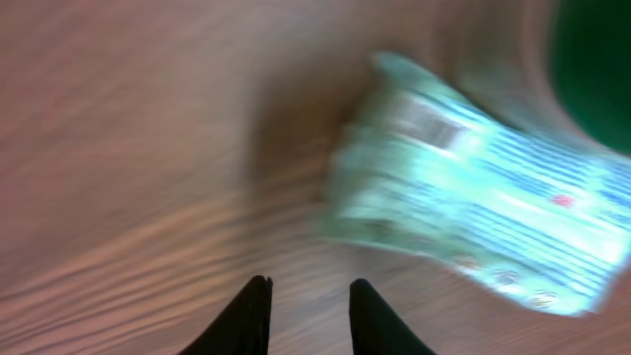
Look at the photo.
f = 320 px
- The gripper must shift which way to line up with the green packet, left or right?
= right
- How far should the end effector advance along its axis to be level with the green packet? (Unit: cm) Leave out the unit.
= 5.1
